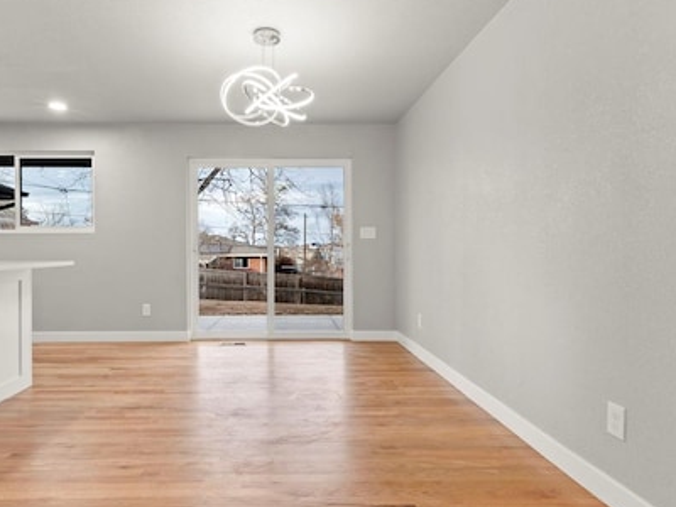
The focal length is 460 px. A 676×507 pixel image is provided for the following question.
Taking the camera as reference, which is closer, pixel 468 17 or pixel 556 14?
pixel 556 14

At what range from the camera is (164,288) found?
16.8 feet

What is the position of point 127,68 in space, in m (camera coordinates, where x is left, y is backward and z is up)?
(1.70, -3.50, 1.48)

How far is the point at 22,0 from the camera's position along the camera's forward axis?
2473 millimetres

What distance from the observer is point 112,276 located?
5042 mm

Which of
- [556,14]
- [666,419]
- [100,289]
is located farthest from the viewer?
[100,289]

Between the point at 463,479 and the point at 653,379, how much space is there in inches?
34.3

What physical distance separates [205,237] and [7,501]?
3788 millimetres

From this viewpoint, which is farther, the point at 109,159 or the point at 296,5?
the point at 109,159

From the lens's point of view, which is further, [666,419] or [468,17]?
[468,17]

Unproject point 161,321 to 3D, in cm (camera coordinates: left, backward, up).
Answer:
(207, -510, -79)

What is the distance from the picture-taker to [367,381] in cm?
367

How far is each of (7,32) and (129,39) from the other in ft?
2.59

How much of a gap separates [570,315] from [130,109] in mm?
4323

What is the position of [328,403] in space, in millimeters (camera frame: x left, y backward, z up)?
(85, -3097, -1007)

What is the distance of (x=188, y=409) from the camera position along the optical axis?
288 cm

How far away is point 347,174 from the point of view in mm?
5464

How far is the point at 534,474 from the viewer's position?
2.21m

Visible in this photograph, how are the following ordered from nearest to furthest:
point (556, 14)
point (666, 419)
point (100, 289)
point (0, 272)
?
point (666, 419), point (556, 14), point (0, 272), point (100, 289)

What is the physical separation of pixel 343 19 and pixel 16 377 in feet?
11.0

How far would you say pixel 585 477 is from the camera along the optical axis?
6.87ft

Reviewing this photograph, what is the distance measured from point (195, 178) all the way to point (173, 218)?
54 cm

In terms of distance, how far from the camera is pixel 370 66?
3.69 m
